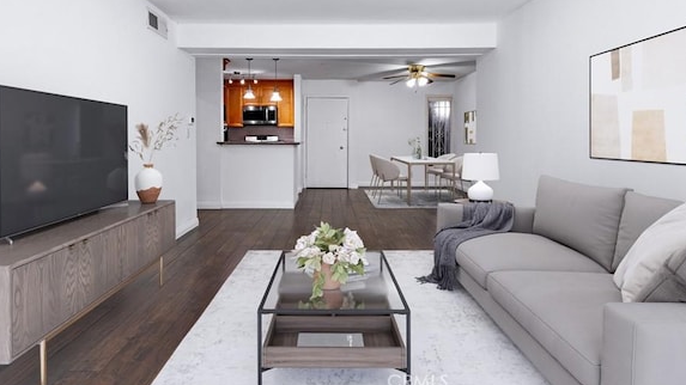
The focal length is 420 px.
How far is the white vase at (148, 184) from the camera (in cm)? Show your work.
Edge pixels: (148, 163), (148, 204)
Actual span ≈ 32.3 cm
Apparent span = 204 - 163 = 41 px
Distance = focal length × actual span / apparent span = 420 × 32.3 / 41 = 330.9 cm
